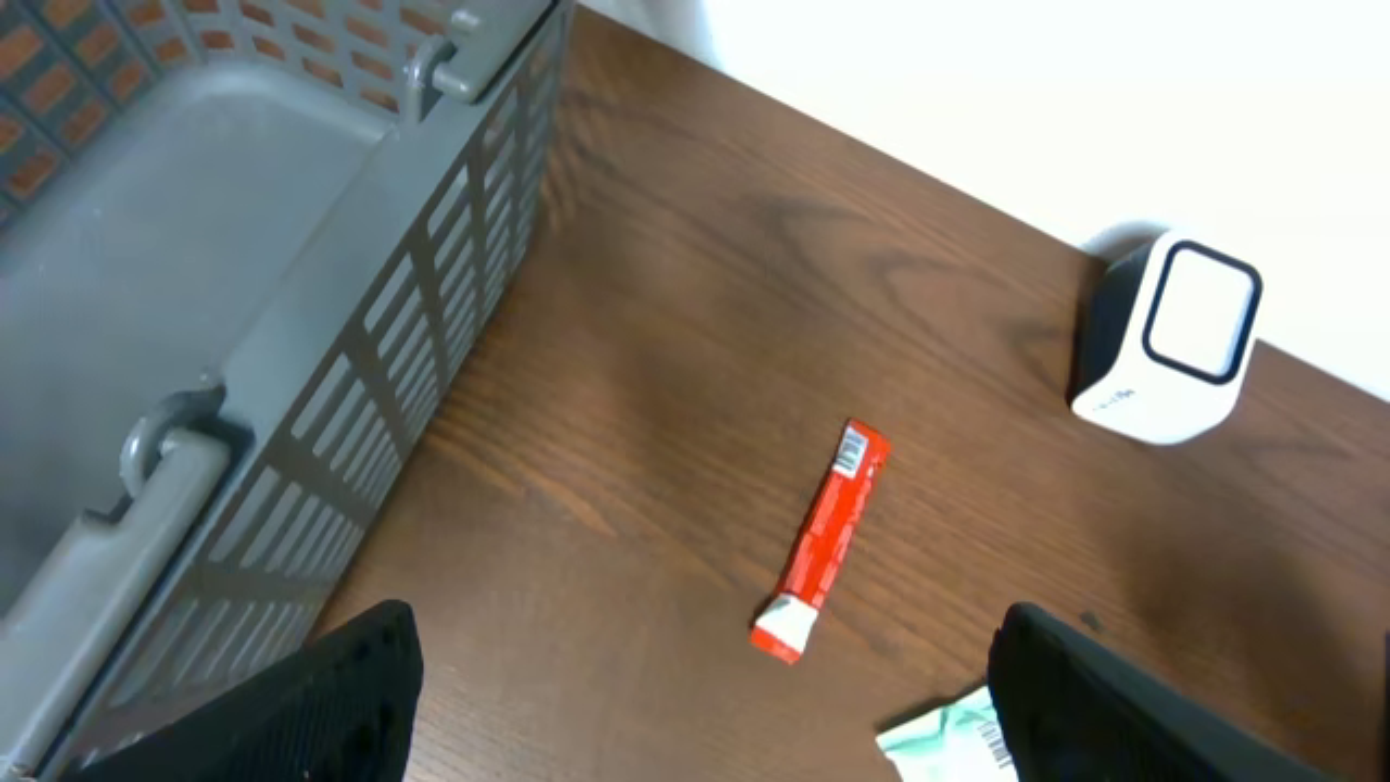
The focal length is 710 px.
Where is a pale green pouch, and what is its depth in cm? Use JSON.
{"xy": [943, 748], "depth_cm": 40.9}
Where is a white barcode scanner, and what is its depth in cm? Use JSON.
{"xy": [1176, 303], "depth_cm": 45.6}
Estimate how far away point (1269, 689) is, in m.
0.463
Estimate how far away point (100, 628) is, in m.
0.115
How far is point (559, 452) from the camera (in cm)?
42.1
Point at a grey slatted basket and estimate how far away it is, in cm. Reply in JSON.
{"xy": [272, 153], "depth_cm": 42.3}
